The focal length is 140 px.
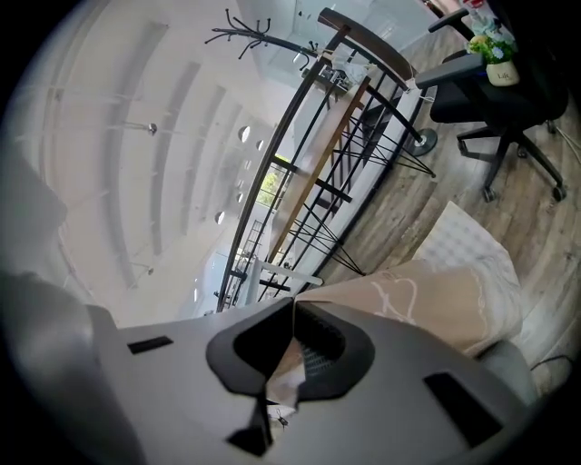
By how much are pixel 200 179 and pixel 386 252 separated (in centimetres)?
552.4

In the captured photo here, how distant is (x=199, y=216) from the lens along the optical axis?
4916 mm

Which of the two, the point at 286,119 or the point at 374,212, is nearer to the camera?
the point at 286,119

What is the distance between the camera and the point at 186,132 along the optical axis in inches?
101.40

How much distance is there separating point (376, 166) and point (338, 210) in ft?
1.864

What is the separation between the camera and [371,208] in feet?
3.693

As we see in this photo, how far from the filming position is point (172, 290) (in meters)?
3.661

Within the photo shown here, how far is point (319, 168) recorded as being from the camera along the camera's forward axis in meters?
0.508

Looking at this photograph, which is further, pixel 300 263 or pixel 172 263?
pixel 172 263

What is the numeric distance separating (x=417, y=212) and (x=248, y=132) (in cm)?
458.0

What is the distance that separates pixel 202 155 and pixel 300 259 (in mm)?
4631

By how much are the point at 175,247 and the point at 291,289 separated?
4633 millimetres

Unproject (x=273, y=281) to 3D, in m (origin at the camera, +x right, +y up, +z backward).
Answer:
(-0.275, -0.677, -1.837)

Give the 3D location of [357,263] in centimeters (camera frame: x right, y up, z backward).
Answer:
(53.2, -25.5, -107.5)

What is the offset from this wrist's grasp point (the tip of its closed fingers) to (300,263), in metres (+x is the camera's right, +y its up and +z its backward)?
(0.093, -0.349, -1.673)

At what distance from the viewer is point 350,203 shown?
4.213 feet

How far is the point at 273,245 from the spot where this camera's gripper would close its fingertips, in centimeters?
60.1

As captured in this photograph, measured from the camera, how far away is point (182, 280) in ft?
13.708

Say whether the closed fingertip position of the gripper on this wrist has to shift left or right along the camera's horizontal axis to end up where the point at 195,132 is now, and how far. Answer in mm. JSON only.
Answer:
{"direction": "left", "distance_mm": 2752}

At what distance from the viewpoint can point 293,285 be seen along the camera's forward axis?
1.833 m

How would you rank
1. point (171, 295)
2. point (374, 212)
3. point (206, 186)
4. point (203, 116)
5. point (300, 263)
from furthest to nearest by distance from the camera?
1. point (206, 186)
2. point (171, 295)
3. point (203, 116)
4. point (300, 263)
5. point (374, 212)

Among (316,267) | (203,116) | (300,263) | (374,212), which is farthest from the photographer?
(203,116)

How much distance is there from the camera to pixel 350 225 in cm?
129.5

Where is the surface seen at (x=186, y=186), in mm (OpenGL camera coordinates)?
(-3486, 1524, -3695)

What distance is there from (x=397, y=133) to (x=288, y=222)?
1.323 meters

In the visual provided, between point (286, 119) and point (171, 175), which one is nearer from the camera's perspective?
point (286, 119)

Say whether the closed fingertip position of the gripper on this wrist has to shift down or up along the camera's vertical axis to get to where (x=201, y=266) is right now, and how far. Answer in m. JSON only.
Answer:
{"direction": "down", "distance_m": 1.365}
